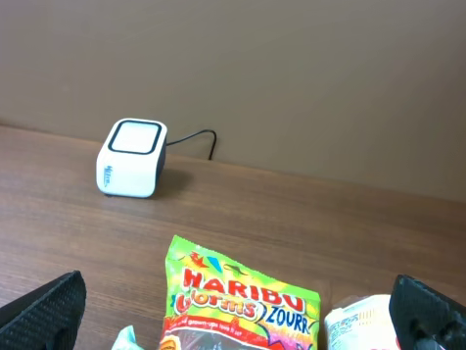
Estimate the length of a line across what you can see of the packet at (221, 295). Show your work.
Real size ≈ 13.0 cm
Opposite edges: (167, 292), (319, 303)
Size in pixels = √((319 - 167)² + (303 - 292)²) = 152 px
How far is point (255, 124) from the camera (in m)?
0.61
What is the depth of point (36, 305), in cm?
7.2
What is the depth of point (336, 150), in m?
0.61
